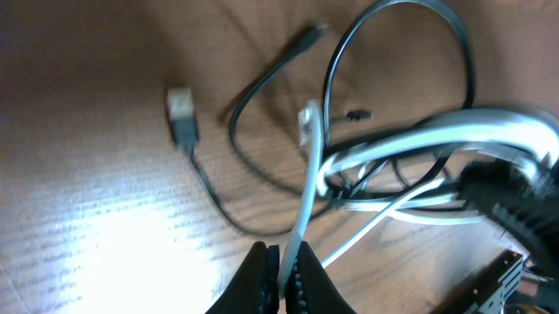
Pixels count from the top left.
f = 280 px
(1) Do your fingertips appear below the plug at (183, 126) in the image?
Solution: Yes.
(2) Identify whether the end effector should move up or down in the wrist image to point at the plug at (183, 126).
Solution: I'd say up.
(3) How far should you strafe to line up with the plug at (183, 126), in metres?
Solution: That's 0.05 m left.
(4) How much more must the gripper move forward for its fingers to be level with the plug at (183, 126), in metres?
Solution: 0.08 m more.
